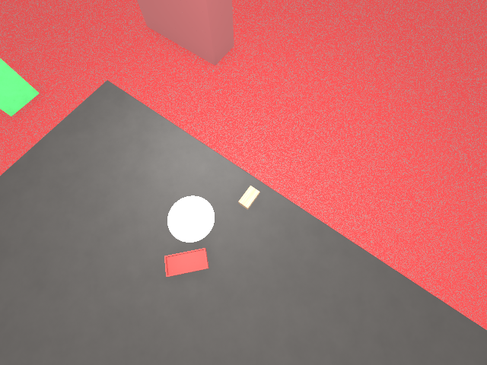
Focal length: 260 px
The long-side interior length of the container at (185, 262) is 0.113 m.
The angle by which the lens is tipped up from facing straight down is 20 deg.
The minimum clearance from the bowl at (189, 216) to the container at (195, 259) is 0.033 m.
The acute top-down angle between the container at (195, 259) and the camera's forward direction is 79 deg.
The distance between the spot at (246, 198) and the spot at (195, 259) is 0.236 m.
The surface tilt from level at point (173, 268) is 0 deg.
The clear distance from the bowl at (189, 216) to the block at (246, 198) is 0.085 m.
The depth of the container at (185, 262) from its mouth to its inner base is 0.016 m.
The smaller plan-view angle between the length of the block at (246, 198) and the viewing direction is 36 deg.
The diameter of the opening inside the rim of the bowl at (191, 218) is 0.135 m.
